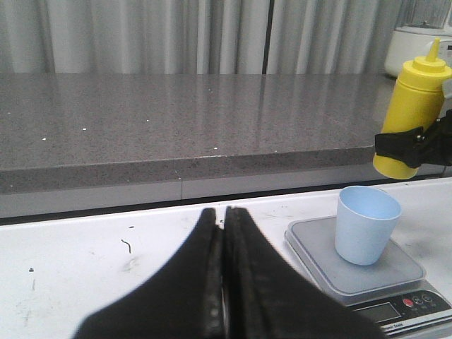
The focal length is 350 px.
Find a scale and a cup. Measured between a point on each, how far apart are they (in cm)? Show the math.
Scale: at (390, 291), depth ~ 43.0 cm
Cup: at (357, 244), depth ~ 43.9 cm
Gap across the image ~ 6.7 cm
Depth gap = 43.9 - 43.0 = 0.9 cm
Distance = sqrt(gap across the image**2 + depth gap**2) = sqrt(6.7**2 + 0.9**2) = 6.8 cm
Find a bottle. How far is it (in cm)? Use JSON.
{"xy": [417, 102], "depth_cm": 44.3}
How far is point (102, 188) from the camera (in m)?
0.57
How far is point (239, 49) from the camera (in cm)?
122.7
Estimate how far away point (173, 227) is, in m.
0.57
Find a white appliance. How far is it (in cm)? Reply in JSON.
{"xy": [424, 20], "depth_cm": 125.1}
